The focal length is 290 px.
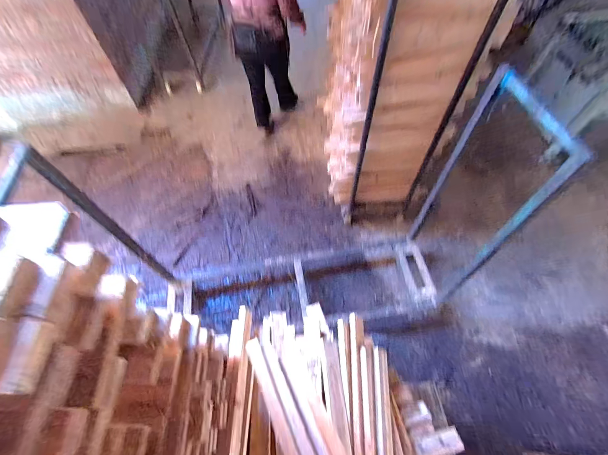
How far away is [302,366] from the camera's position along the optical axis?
86.7cm

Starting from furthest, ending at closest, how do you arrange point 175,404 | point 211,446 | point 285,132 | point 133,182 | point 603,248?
point 285,132 → point 133,182 → point 603,248 → point 211,446 → point 175,404

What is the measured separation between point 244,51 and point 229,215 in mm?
1188

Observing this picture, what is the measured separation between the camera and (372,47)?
1156 millimetres

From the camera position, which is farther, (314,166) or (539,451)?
(314,166)

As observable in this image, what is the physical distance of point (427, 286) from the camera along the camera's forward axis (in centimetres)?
172.0

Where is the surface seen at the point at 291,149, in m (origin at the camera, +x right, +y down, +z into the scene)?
(-0.111, -0.692, 2.600)

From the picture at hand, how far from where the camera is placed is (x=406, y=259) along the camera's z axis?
184.5 cm

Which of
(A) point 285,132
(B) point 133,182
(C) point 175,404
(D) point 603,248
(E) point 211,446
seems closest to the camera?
(C) point 175,404

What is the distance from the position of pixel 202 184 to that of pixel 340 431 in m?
2.087

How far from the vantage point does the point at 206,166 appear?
2520 millimetres

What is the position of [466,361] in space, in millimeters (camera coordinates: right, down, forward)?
(921, 766, 1667)

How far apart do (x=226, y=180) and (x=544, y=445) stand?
8.398 feet

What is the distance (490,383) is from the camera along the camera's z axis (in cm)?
161.5

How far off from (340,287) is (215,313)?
83.9cm

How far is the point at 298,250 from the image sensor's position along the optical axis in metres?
2.070

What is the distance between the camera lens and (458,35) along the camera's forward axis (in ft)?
3.674

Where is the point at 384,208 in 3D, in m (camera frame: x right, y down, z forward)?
(0.557, -0.129, 2.037)

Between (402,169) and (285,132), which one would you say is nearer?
(402,169)

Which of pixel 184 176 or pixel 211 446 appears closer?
pixel 211 446

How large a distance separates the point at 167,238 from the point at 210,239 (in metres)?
0.319

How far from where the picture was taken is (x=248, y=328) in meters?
0.898

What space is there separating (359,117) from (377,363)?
1.089 meters
